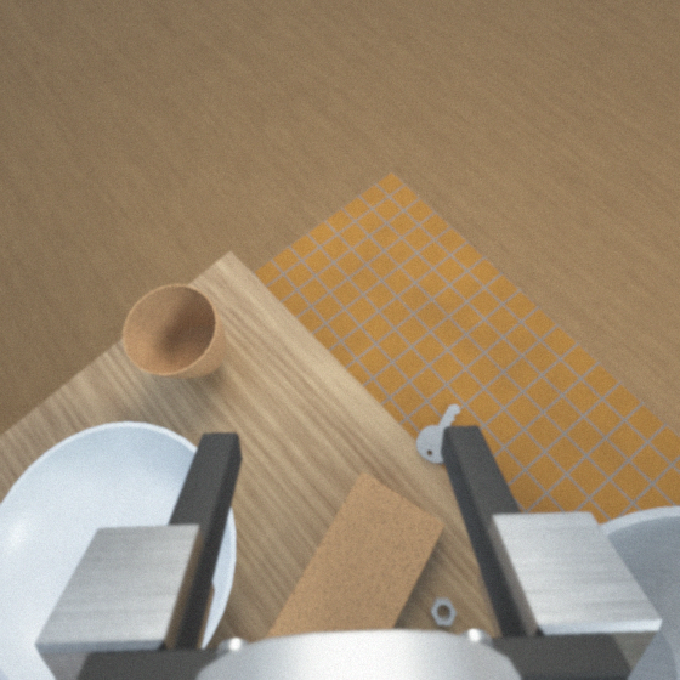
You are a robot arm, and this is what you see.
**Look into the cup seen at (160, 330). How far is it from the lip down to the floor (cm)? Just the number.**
4.8

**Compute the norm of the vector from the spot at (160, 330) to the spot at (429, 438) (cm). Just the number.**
20.7

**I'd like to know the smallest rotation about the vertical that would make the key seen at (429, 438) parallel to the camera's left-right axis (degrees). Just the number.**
57

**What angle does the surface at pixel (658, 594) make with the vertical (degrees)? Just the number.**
40

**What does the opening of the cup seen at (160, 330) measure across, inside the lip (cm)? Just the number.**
6.1

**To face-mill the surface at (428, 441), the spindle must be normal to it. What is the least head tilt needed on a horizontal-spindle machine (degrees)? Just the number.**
90

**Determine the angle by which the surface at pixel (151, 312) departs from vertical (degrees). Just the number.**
9

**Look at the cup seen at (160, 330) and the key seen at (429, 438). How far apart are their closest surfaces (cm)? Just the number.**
14.8

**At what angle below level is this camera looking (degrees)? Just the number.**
71

